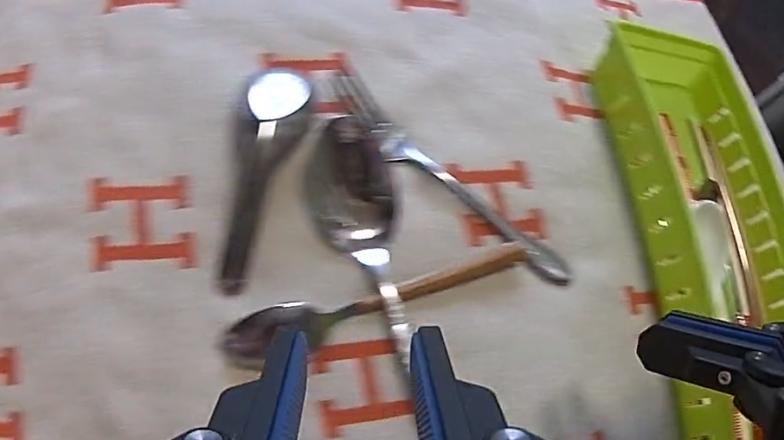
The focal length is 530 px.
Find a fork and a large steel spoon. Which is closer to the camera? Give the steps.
Fork: pixel (400, 150), depth ≈ 26.5 cm
Large steel spoon: pixel (352, 201), depth ≈ 23.7 cm
Comparison: 23.7 < 26.5
Answer: large steel spoon
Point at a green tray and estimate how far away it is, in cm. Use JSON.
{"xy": [678, 115], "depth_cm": 33.4}
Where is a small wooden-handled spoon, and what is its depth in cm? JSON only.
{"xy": [246, 338], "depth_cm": 20.8}
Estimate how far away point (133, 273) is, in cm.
21.1
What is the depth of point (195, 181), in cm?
23.5
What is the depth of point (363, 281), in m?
0.233
